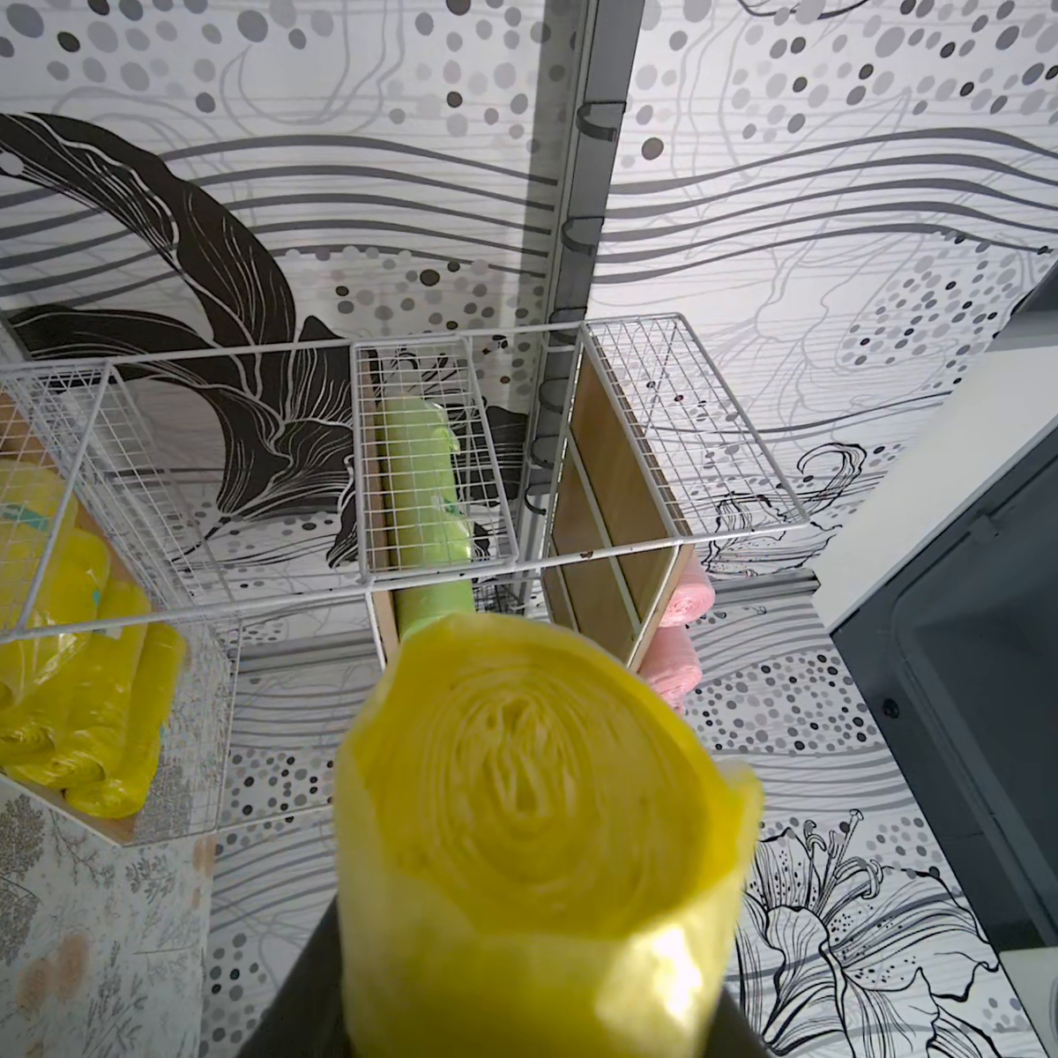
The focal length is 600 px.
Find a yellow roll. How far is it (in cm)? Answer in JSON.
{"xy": [590, 920], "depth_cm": 5.7}
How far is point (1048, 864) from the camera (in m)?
2.12
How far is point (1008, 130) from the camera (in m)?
0.48
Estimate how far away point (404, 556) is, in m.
0.33
